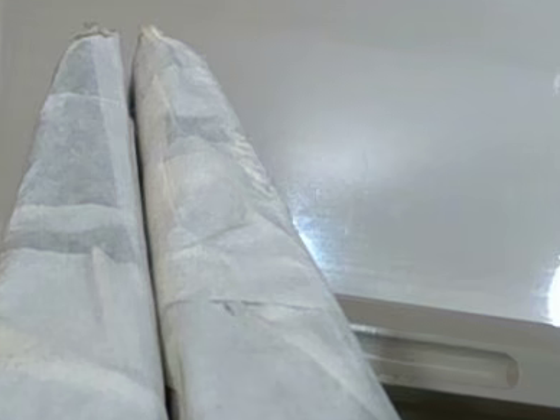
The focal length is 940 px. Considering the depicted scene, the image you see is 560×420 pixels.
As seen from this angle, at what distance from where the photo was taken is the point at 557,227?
2.003 ft

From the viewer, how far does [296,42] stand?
1.932 ft

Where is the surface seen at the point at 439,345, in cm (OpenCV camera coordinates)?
(5.5, 4.9, 37.9)

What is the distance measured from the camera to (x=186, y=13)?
57.3 cm

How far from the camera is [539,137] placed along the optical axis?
0.618m

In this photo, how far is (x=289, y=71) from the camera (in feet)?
1.916

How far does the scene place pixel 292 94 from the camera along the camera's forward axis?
1.908ft

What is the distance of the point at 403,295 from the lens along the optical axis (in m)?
0.578

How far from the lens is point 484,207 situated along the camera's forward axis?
0.601 m

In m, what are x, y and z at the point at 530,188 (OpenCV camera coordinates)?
(0.141, -0.015, 0.610)

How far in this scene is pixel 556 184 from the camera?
2.020 feet
